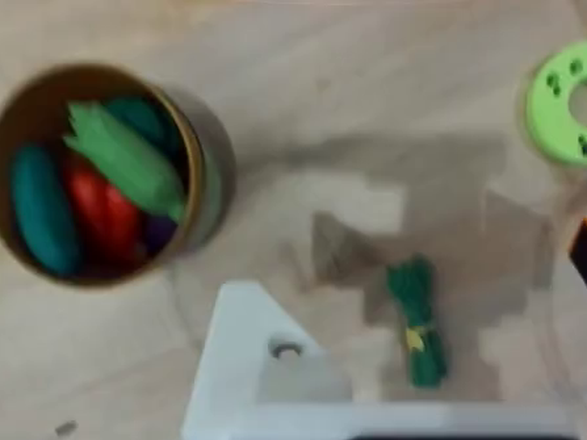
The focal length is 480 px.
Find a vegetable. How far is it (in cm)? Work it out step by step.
Position in the image: (420, 322)
Endpoints: (407, 260), (427, 387)
Apparent size = √((427 − 407)² + (387 − 260)²) = 129 px
Actual size ≈ 10.1 cm
Distance from the camera = focal length × actual size ÷ apparent size = 480 × 10.1 ÷ 129 = 37.6 cm
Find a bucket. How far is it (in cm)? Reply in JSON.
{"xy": [100, 168], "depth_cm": 31.9}
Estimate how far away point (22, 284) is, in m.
0.42
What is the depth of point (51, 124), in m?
0.35
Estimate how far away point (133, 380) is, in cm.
40.3
